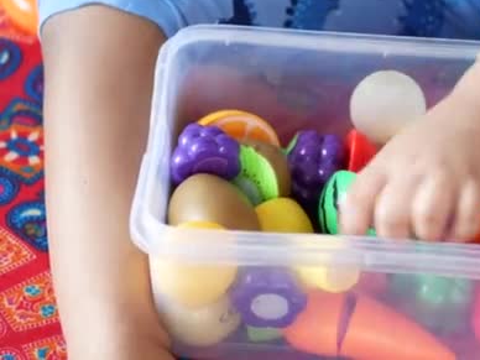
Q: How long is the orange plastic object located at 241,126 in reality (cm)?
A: 5.3 centimetres
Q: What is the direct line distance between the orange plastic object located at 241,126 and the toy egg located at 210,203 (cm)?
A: 10.7 centimetres
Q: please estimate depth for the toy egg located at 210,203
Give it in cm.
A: 107.1 centimetres
